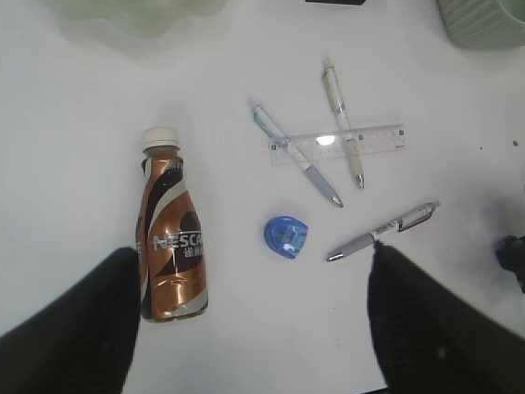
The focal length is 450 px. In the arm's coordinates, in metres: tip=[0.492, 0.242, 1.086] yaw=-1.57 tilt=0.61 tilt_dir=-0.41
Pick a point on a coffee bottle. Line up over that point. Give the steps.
Coffee bottle: at (170, 231)
Going straight down, the gripper lands at: (162, 254)
Offset right in the picture ≈ 0.006 m
Offset up in the picture ≈ 0.018 m
Picture right, in the arm's axes = (cos(yaw), sin(yaw)) = (cos(-1.57), sin(-1.57)) = (0.001, -1.000)
Picture up, in the arm's axes = (-sin(yaw), cos(yaw)) = (1.000, 0.001)
Move = offset right × picture right + offset up × picture up = 0.006 × (0.001, -1.000) + 0.018 × (1.000, 0.001) = (0.018, -0.006) m
Target = tip + move = (0.492, 0.242) + (0.018, -0.006) = (0.510, 0.236) m
Length of the move = √(0.018² + (-0.006)²) = 0.019 m
Lined up already (within 0.02 m)? 0.019 < 0.02, so yes
